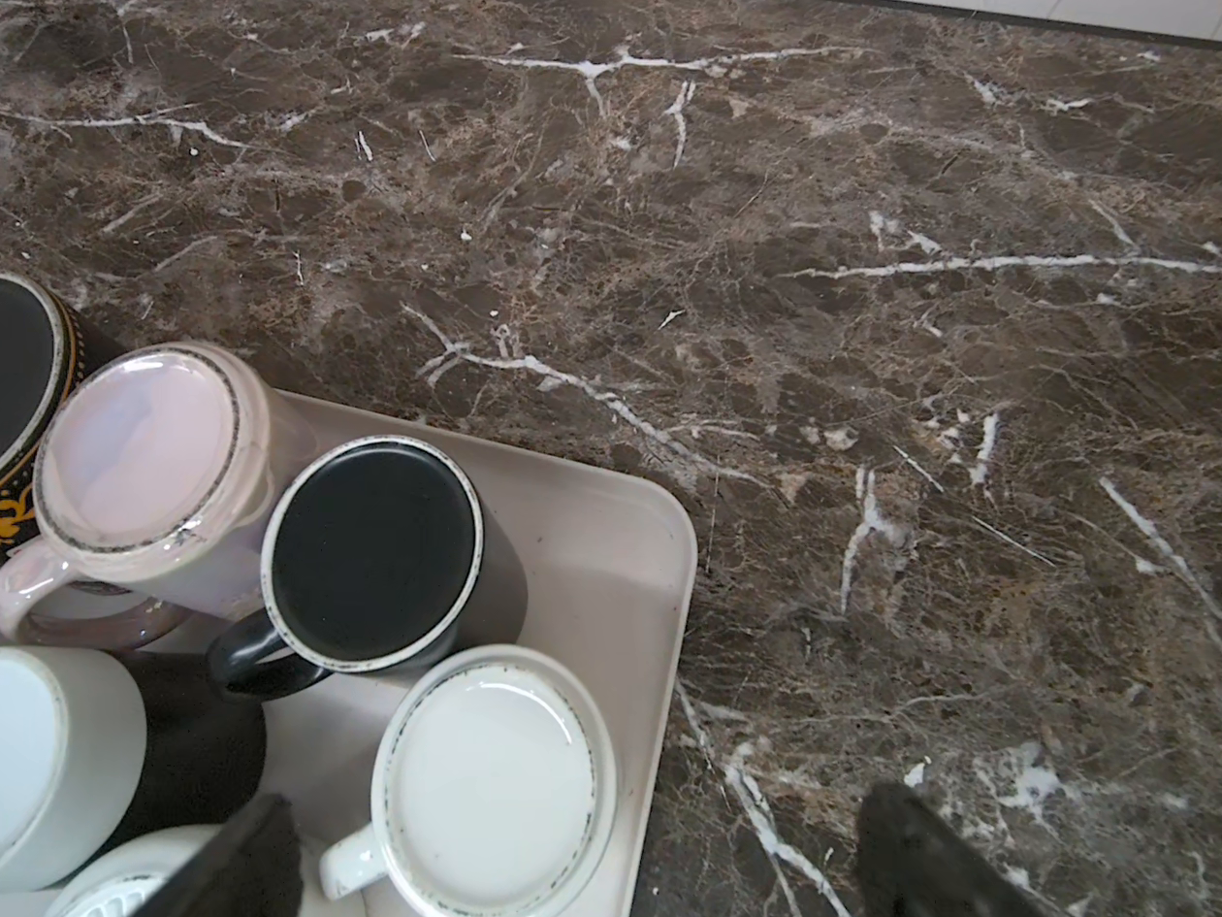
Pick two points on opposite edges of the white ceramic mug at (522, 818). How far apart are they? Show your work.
Physical size ≈ 7.9 cm
Endpoints: (379, 747), (601, 857)
Size in the image = √((601 − 379)² + (857 − 747)²) = 248 px
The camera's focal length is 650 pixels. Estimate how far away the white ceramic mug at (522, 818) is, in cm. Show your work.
Depth = focal length × physical size ÷ size in the image = 650 × 7.9 ÷ 248 = 20.7 cm
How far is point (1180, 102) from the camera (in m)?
0.401
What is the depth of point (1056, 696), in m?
0.285
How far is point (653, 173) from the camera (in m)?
0.408
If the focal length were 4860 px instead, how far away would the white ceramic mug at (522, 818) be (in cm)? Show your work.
Depth = focal length × physical size ÷ size in the image = 4860 × 7.9 ÷ 248 = 154.8 cm
